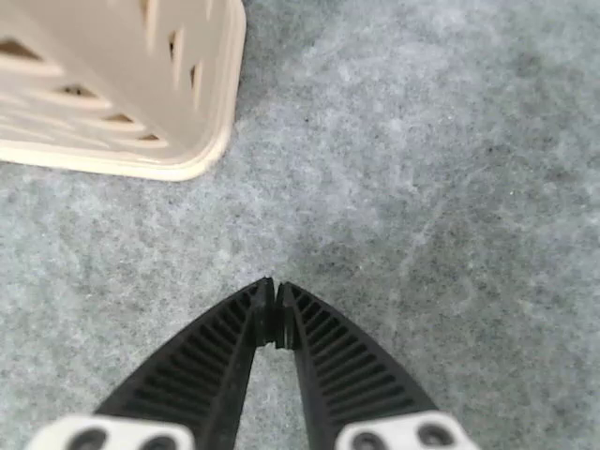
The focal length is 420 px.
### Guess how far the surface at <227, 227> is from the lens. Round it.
approximately 6 inches

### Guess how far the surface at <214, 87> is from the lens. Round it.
approximately 5 inches

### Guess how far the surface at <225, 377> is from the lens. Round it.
approximately 3 inches

